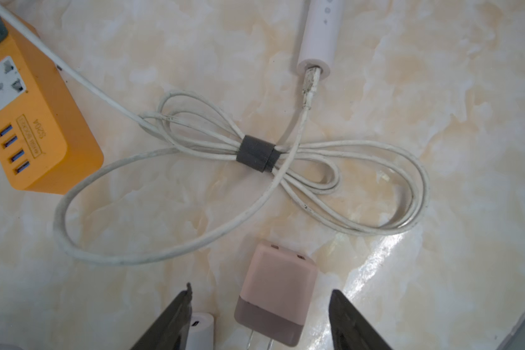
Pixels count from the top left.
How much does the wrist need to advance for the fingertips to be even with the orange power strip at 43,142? 8 centimeters
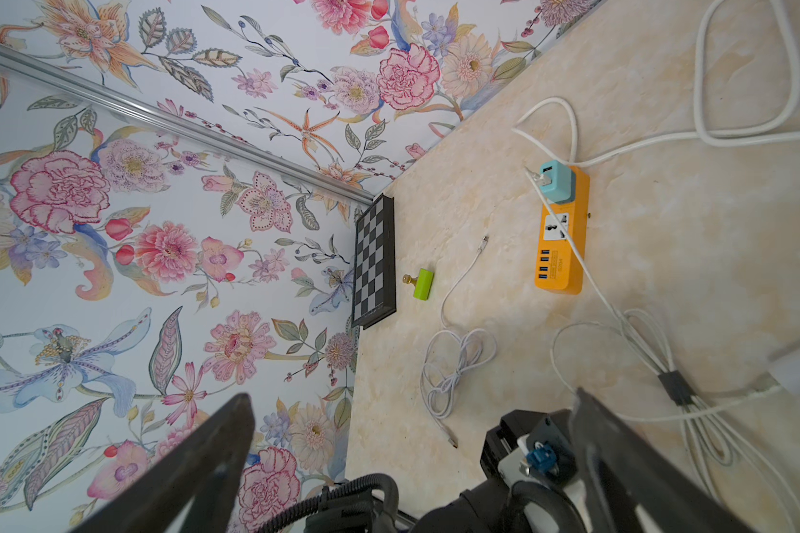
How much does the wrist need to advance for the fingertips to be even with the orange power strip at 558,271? 28 centimeters
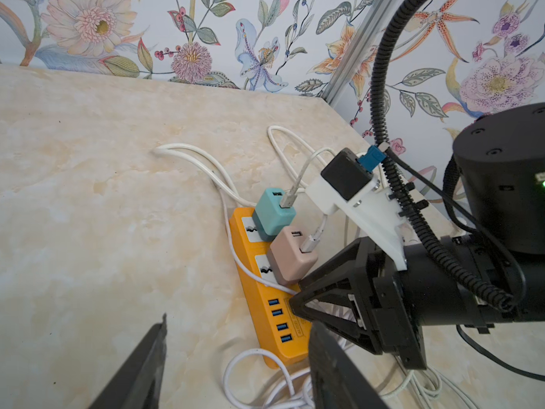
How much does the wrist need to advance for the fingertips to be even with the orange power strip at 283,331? 9 centimeters
